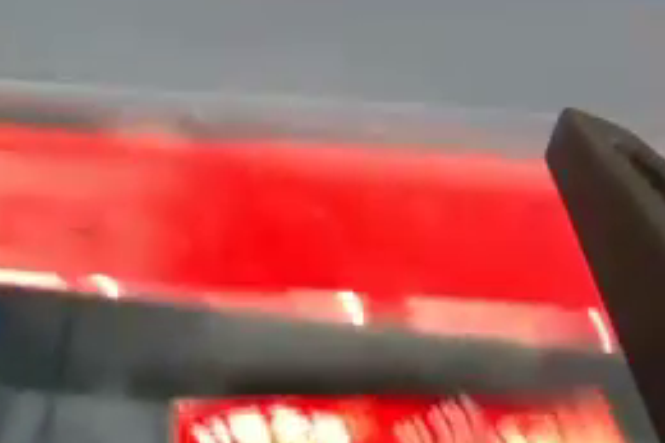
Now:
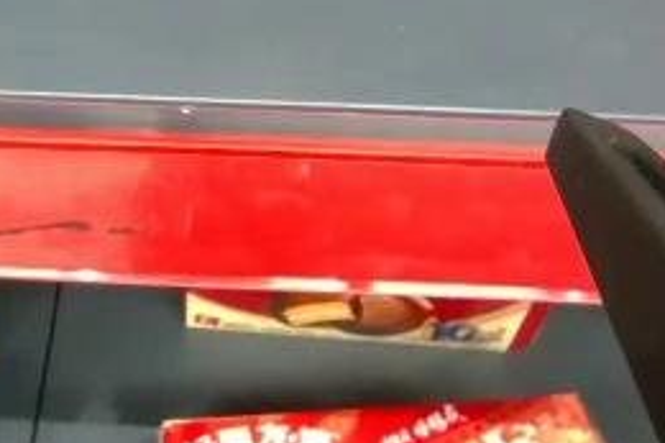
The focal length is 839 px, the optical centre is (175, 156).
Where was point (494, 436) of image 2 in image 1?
[513, 432]
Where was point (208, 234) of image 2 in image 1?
[223, 239]
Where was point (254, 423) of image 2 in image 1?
[266, 407]
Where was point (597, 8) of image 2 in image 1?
[656, 12]
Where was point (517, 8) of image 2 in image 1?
[569, 10]
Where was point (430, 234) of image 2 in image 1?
[462, 252]
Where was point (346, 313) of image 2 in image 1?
hidden
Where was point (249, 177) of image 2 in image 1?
[271, 186]
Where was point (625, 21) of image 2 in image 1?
out of view
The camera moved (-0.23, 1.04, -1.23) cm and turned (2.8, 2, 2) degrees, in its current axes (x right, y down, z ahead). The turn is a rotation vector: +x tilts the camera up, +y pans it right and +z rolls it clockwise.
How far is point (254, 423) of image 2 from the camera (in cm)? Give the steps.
Same point in image 1: (266, 407)
Lens distortion: small
Corrected for the turn = (266, 407) rotated by (-2.8, -2, -2) degrees = (247, 449)
Parallax in y = 449 - 423 = 26 px
Pixels from centre = 449 - 156 = 293 px
Depth = (focal length × move down - pixels from centre × move ahead) / parallax = (839 × 1.04 - 293 × (-1.23)) / 26 = (872.56 - (-360.39)) / 26 = 1232.95 / 26 = 47.4 cm
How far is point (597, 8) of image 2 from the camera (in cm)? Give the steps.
Same point in image 1: (656, 12)
Lens distortion: small
Corrected for the turn = (656, 12) rotated by (-2.8, -2, -2) degrees = (610, 40)
Parallax in y = 40 - 8 = 32 px
Pixels from centre = 40 - 156 = -116 px
Depth = (focal length × move down - pixels from centre × move ahead) / parallax = (839 × 1.04 - (-116) × (-1.23)) / 32 = (872.56 - 142.68) / 32 = 729.88 / 32 = 22.8 cm
